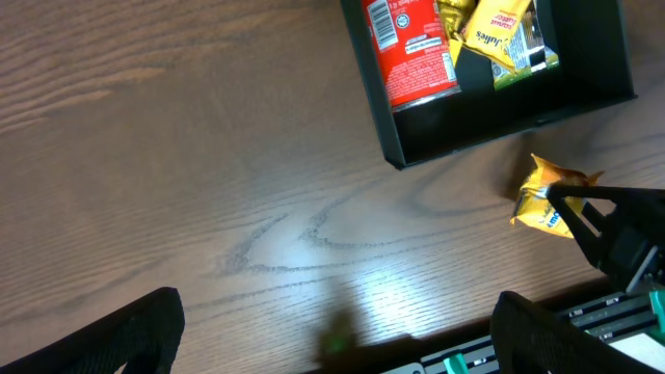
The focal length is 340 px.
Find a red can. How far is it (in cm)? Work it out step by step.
Position in the image: (409, 39)
Edge pixels: (377, 56), (445, 37)
Size in the image = √((445 - 377)² + (56 - 37)²) = 71 px
Physical size ≈ 5.7 cm
Depth = focal length × physical size / size in the image = 340 × 5.7 / 71 = 27.3 cm
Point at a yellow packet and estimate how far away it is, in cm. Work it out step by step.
Position in the image: (493, 25)
Edge pixels: (466, 24), (513, 34)
Size in the image = √((513 - 466)² + (34 - 24)²) = 48 px
Physical size ≈ 4.2 cm
Depth = focal length × physical size / size in the image = 340 × 4.2 / 48 = 29.8 cm
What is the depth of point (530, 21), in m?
0.298
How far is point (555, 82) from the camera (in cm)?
34.0
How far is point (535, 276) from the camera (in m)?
0.383
